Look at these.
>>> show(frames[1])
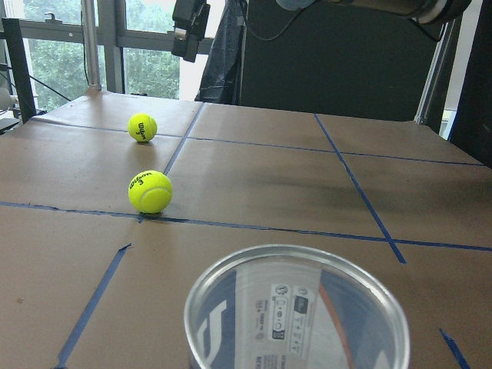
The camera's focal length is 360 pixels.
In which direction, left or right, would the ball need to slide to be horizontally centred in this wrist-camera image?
Right
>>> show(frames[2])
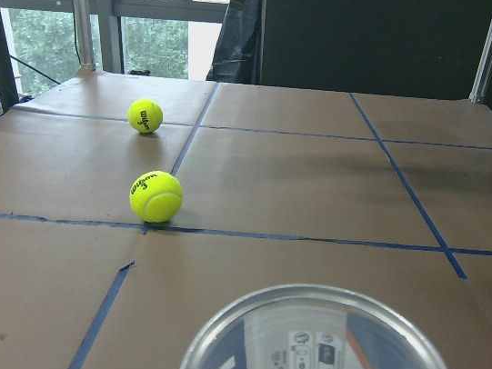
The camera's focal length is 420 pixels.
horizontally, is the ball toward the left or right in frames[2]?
Left
